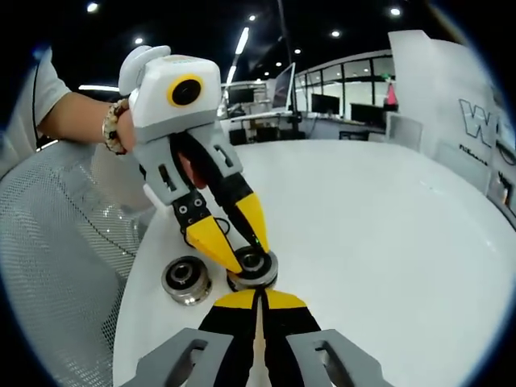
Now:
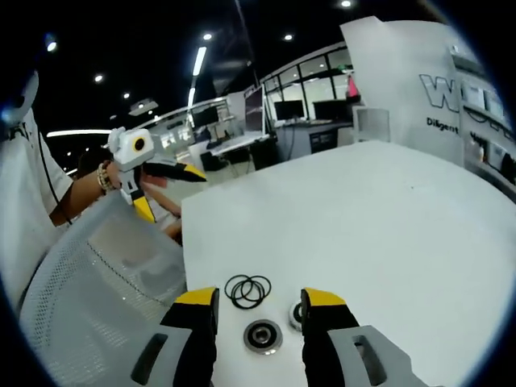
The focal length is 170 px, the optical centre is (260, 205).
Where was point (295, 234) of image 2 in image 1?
[282, 192]
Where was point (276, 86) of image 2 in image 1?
[317, 81]
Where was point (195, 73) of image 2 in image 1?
[238, 52]
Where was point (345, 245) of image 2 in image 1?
[336, 214]
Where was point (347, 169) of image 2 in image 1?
[364, 157]
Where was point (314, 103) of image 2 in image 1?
[352, 104]
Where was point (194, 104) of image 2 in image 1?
[233, 82]
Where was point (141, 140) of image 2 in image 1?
moved
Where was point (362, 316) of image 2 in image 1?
[330, 304]
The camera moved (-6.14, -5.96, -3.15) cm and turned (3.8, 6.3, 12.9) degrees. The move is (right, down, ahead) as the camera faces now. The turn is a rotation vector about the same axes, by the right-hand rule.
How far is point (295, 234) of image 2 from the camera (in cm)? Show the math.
Same point in image 1: (282, 192)
Lens distortion: small
Corrected for the turn = (282, 192) rotated by (-3.8, -6.3, -12.9) degrees = (261, 201)
Disparity in x = 261 - 295 = -34 px
Pixels from centre = 261 - 260 = 1 px
Depth = (focal length * move right - pixels from centre * move ahead) / disparity = (170 * (-6.14) - 1 * (-3.15)) / (-34) = (-1043.8 - (-3.15)) / (-34) = -1040.65 / (-34) = 30.6 cm
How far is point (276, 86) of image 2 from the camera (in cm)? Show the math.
Same point in image 1: (317, 81)
Lens distortion: too large to triangulate
Depth: about 395.4 cm
